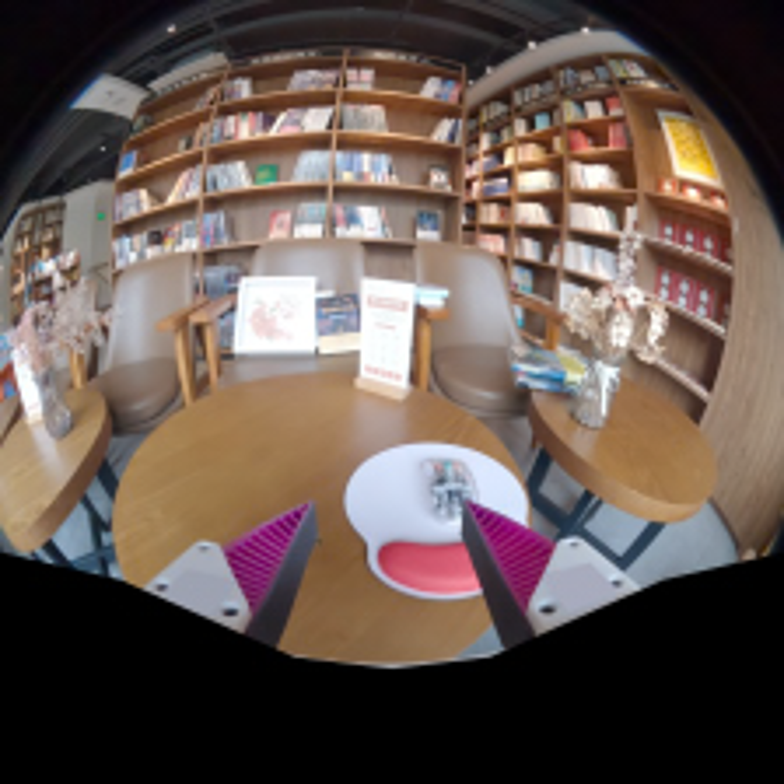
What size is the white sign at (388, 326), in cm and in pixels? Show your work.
Real size ≈ 19.5 cm
Edge pixels: (388, 281), (388, 383)
Apparent size = 383 − 281 = 102 px
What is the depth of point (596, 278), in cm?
184.5
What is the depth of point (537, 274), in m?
2.80
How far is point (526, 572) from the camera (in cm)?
8.6
